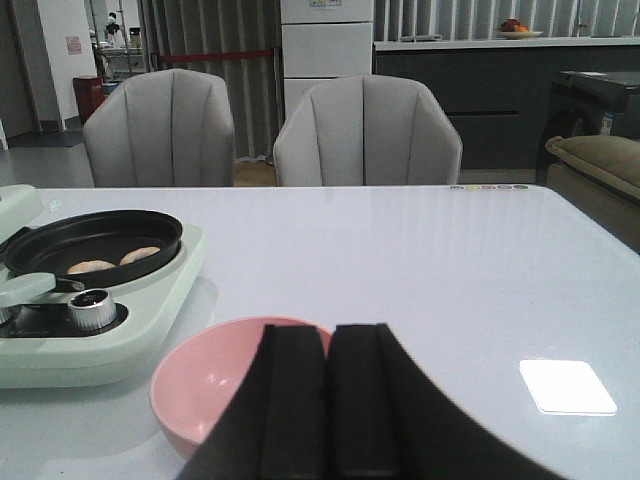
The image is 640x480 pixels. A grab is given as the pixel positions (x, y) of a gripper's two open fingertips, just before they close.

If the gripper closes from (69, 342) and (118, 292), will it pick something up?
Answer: Yes

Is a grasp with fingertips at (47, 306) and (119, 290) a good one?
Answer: No

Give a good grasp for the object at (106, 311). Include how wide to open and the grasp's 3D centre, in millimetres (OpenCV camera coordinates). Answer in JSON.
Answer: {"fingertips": [[54, 325], [130, 306]], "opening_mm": 55, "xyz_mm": [-178, 69, 394]}

